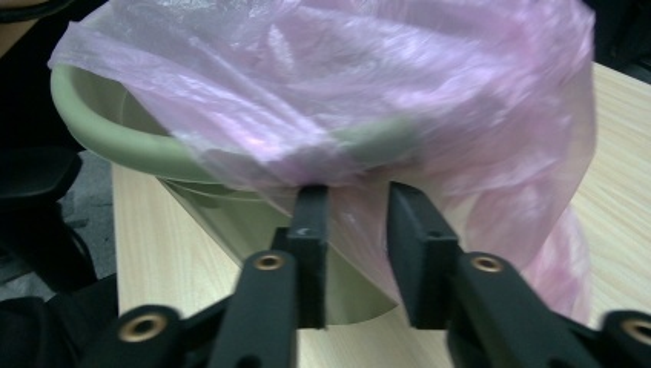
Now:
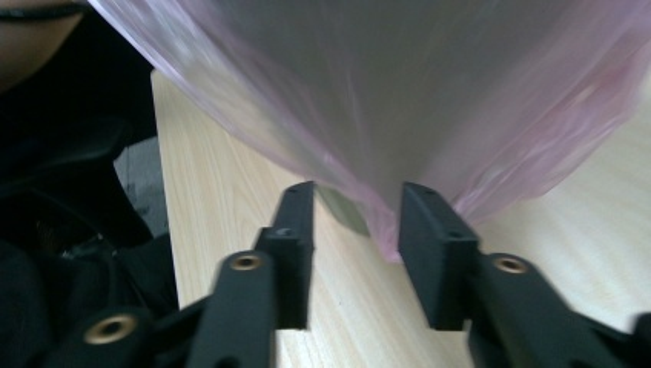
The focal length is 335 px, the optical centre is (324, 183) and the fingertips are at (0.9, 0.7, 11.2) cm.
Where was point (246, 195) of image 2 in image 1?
[205, 261]
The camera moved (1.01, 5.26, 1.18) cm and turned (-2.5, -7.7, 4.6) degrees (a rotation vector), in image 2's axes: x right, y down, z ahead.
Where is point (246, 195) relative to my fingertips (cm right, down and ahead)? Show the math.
In image 1: (205, 261)
Lens distortion: small
Without the rotation = (205, 261) rotated by (2.5, 7.7, -4.6) degrees = (260, 250)
Shift in y = 250 - 195 = 55 px
Pixels from centre = 250 - 183 = 67 px
Depth = (focal length · move down - pixels from centre · move ahead) / shift = (335 · 5.26 - 67 · 1.18) / 55 = (1762.1 - 79.06) / 55 = 1683.04 / 55 = 30.6 cm
Right of the camera = (x - centre x) · depth / focal length = (246 - 324) · 30.6 / 335 = -7.1 cm
Down from the camera = (y - centre y) · depth / focal length = (195 - 183) · 30.6 / 335 = 1.1 cm
From the fingertips = (right, down, depth) - fingertips = (-7.1, 1.1, 30.6) - (0.9, 0.7, 11.2) = (-8.0, 0.4, 19.4) cm
Between the fingers? no
